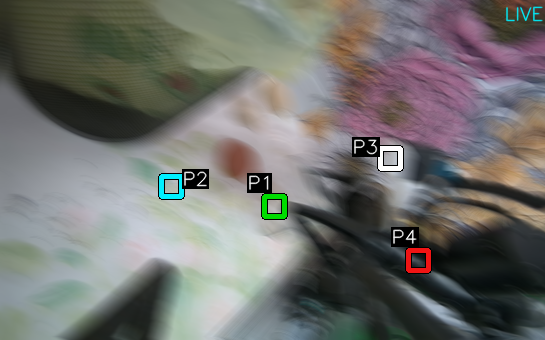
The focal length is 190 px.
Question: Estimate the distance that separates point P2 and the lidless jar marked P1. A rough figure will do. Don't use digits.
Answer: Seventeen centimetres.

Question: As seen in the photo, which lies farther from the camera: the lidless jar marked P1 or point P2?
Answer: Point P2.

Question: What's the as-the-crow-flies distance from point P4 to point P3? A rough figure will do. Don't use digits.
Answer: Twelve centimetres.

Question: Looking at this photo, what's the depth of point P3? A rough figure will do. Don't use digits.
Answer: Twenty centimetres.

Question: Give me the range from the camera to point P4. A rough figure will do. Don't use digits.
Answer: Twenty-one centimetres.

